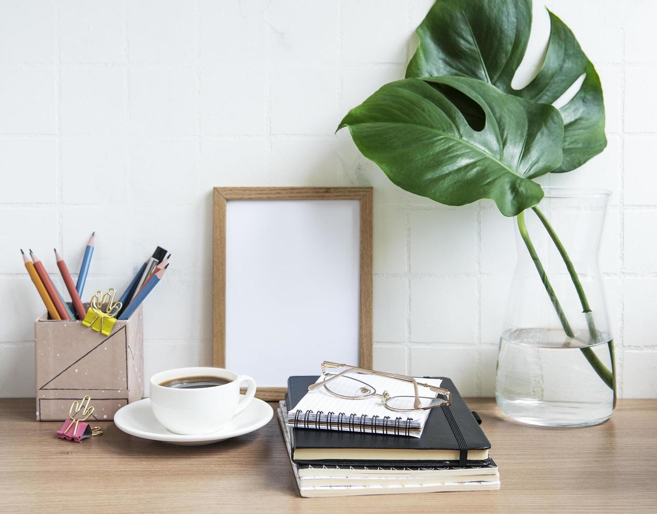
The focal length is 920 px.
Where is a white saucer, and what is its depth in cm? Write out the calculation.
Position in the image: (156, 432)
Opposite edges: (114, 424), (271, 419)
Span in the image = √((271 − 114)² + (424 − 419)²) = 157 px
Actual span ≈ 13.4 cm
Depth = focal length × actual span ÷ span in the image = 920 × 13.4 ÷ 157 = 78.5 cm
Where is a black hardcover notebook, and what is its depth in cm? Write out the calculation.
Position in the image: (392, 451)
Opposite edges: (292, 435), (489, 443)
Span in the image = √((489 − 292)² + (443 − 435)²) = 197 px
Actual span ≈ 15.3 cm
Depth = focal length × actual span ÷ span in the image = 920 × 15.3 ÷ 197 = 71.5 cm
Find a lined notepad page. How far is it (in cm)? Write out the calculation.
Position in the image: (364, 404)
Opposite edges: (288, 412), (434, 396)
Span in the image = √((434 − 288)² + (412 − 396)²) = 147 px
Actual span ≈ 12.1 cm
Depth = focal length × actual span ÷ span in the image = 920 × 12.1 ÷ 147 = 75.7 cm
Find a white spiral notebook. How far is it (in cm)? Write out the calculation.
Position in the image: (387, 480)
Opposite edges: (292, 471), (499, 484)
Span in the image = √((499 − 292)² + (484 − 471)²) = 207 px
Actual span ≈ 15.9 cm
Depth = focal length × actual span ÷ span in the image = 920 × 15.9 ÷ 207 = 70.7 cm
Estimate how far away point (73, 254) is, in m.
0.914
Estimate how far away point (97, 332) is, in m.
0.836
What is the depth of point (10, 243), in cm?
91.3
